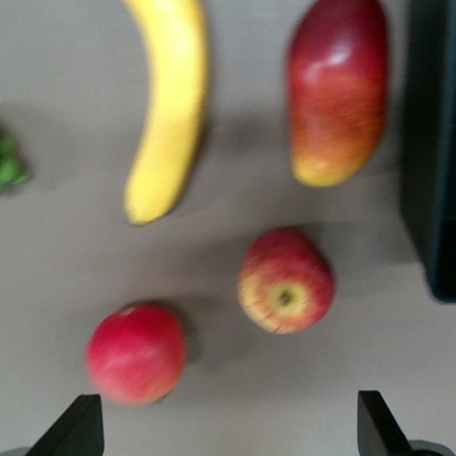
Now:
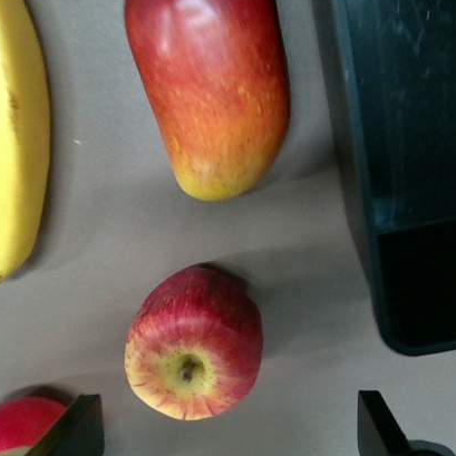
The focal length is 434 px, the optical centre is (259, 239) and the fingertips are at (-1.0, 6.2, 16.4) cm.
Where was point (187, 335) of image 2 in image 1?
[292, 276]
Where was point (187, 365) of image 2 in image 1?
[286, 295]
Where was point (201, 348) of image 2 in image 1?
[300, 285]
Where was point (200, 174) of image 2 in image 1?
[316, 171]
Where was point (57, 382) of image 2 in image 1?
[167, 298]
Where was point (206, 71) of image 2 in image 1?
[341, 110]
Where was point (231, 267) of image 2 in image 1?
[309, 231]
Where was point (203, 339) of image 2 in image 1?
[302, 279]
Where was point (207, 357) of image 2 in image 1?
[302, 291]
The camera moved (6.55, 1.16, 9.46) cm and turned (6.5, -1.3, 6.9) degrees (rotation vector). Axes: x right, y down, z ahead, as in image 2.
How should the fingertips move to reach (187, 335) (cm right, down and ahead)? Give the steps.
Match in image 1: (292, 276)
Lens distortion: small
With the camera's turn undone = (292, 276) rotated by (-6.5, 1.3, -6.9) degrees = (310, 321)
Disparity in x = 310 - 187 = 123 px
Pixels from centre = 310 - 259 = 51 px
Depth = (focal length * move right - pixels from centre * move ahead) / disparity = (434 * 6.55 - 51 * 9.46) / 123 = (2842.7 - 482.46) / 123 = 2360.24 / 123 = 19.2 cm
Right of the camera = (x - centre x) * depth / focal length = (187 - 259) * 19.2 / 434 = -3.2 cm
Down from the camera = (y - centre y) * depth / focal length = (335 - 239) * 19.2 / 434 = 4.2 cm
Offset = (right, down, depth) - fingertips = (-3.2, 4.2, 19.2) - (-1.0, 6.2, 16.4) = (-2.2, -2.0, 2.8) cm
Between the fingers? no
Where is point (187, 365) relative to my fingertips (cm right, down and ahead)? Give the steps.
Match in image 1: (286, 295)
Lens distortion: small
With the camera's turn undone = (286, 295) rotated by (-6.5, 1.3, -6.9) degrees = (306, 342)
Disparity in x = 306 - 187 = 119 px
Pixels from centre = 306 - 259 = 47 px
Depth = (focal length * move right - pixels from centre * move ahead) / disparity = (434 * 6.55 - 47 * 9.46) / 119 = (2842.7 - 444.62) / 119 = 2398.08 / 119 = 20.2 cm
Right of the camera = (x - centre x) * depth / focal length = (187 - 259) * 20.2 / 434 = -3.4 cm
Down from the camera = (y - centre y) * depth / focal length = (365 - 239) * 20.2 / 434 = 5.9 cm
Offset = (right, down, depth) - fingertips = (-3.4, 5.9, 20.2) - (-1.0, 6.2, 16.4) = (-2.4, -0.3, 3.8) cm
Between the fingers? no
